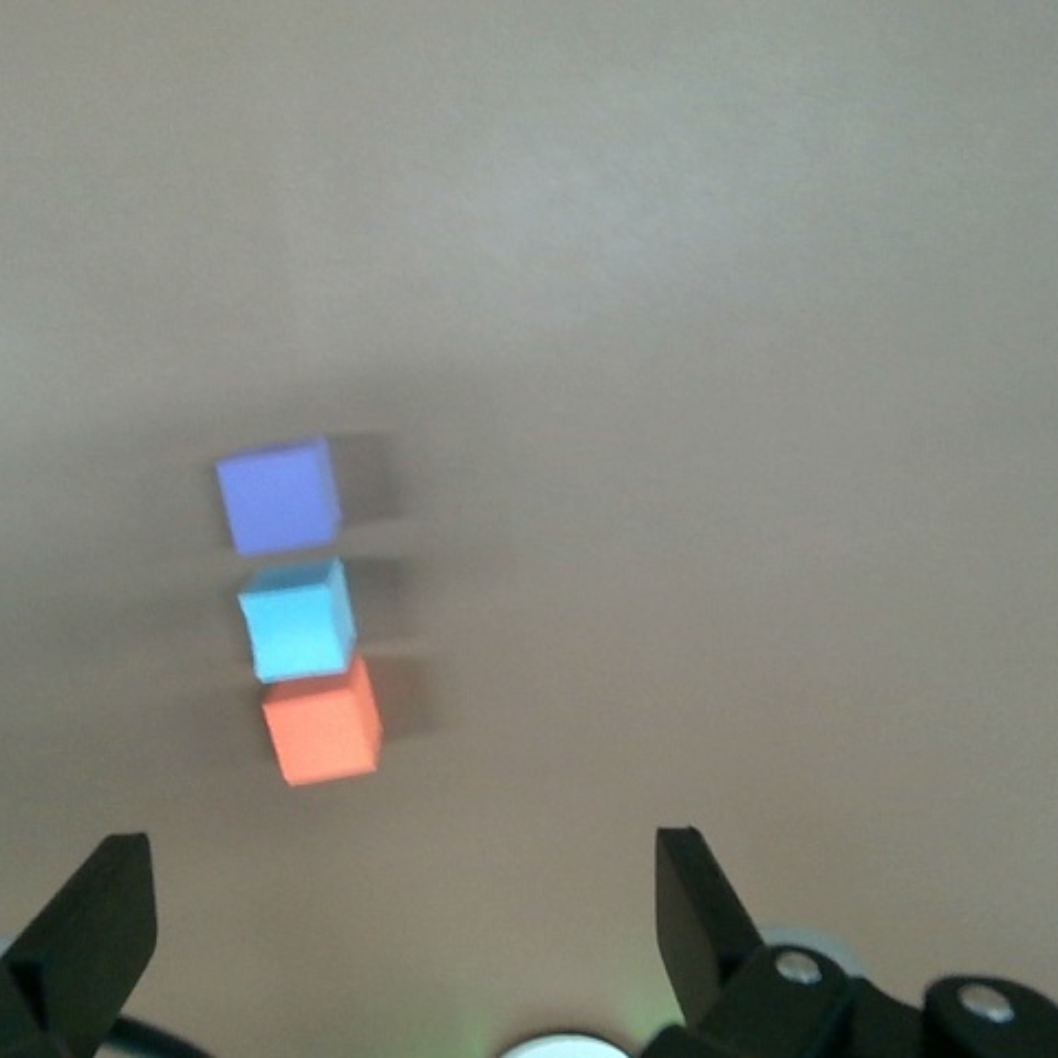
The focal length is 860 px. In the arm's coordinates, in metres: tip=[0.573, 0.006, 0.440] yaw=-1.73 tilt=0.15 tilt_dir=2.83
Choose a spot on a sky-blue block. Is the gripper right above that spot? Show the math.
Sky-blue block: at (296, 607)
Spot straight below the gripper: (454, 452)
Offset right in the picture ≈ -0.101 m
Offset up in the picture ≈ -0.089 m
Picture right, in the arm's axes = (cos(yaw), sin(yaw)) = (cos(-1.73), sin(-1.73)) = (-0.159, -0.987)
Picture up, in the arm's axes = (-sin(yaw), cos(yaw)) = (0.987, -0.159)
Move = offset right × picture right + offset up × picture up = -0.101 × (-0.159, -0.987) + (-0.089) × (0.987, -0.159) = (-0.072, 0.114) m
Goal = tip + move = (0.573, 0.006) + (-0.072, 0.114) = (0.501, 0.120) m
Distance to move = √((-0.072)² + 0.114²) = 0.135 m
Lined up (within 0.02 m)? 0.135 ≥ 0.02, so no
